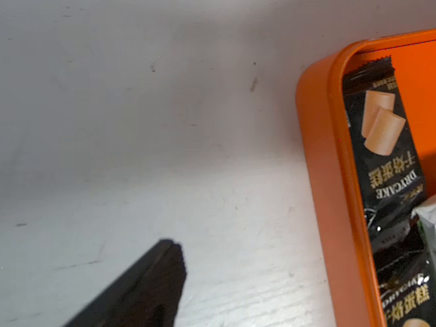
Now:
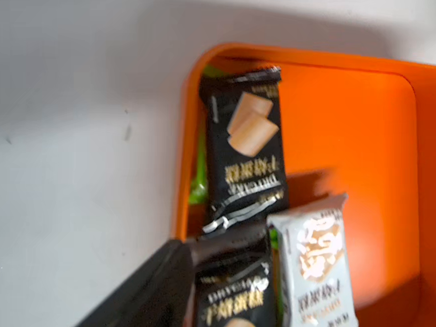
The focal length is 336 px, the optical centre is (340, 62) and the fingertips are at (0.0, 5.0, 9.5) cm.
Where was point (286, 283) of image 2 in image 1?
out of view
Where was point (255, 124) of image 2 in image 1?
[384, 121]
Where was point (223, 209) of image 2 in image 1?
[375, 215]
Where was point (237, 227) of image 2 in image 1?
[387, 226]
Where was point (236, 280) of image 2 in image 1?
[404, 282]
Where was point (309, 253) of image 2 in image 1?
out of view
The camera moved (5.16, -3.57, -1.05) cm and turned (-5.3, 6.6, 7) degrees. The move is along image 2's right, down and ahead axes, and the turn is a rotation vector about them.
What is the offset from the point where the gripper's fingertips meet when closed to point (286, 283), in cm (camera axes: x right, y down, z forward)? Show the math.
Same point in image 1: out of view, so can't triangulate
Depth ≈ 18.5 cm
Right of the camera ≈ -3.0 cm
Down from the camera ≈ 11.4 cm
From the fingertips = (right, down, depth) - fingertips = (-3.0, 11.4, 18.5) - (0.0, 5.0, 9.5) = (-3.0, 6.4, 9.0) cm
Between the fingers? no
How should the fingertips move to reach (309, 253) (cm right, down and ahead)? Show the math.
Same point in image 1: out of view, so can't triangulate
Depth ≈ 19.3 cm
Right of the camera ≈ -1.8 cm
Down from the camera ≈ 10.3 cm
From the fingertips = (right, down, depth) - fingertips = (-1.8, 10.3, 19.3) - (0.0, 5.0, 9.5) = (-1.8, 5.3, 9.8) cm
Between the fingers? no
